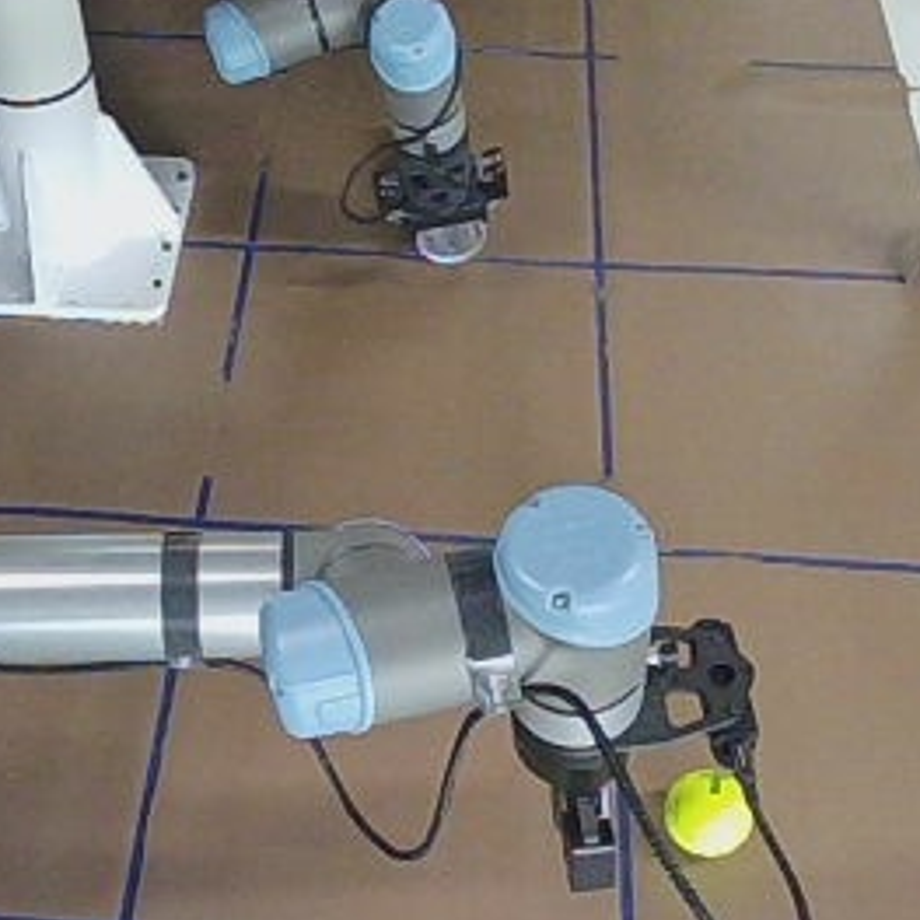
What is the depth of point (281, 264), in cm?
146.0
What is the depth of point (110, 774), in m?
1.10
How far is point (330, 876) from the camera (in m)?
1.05
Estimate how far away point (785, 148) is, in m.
1.59
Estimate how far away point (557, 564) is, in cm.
59.2
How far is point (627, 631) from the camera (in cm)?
60.9
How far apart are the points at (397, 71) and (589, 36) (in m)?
0.65
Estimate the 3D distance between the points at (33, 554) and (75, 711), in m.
0.42
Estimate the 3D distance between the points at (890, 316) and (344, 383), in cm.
60.6
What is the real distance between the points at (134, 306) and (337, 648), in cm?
89.5
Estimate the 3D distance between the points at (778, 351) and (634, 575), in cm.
89.7
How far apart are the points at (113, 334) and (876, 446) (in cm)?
80.5
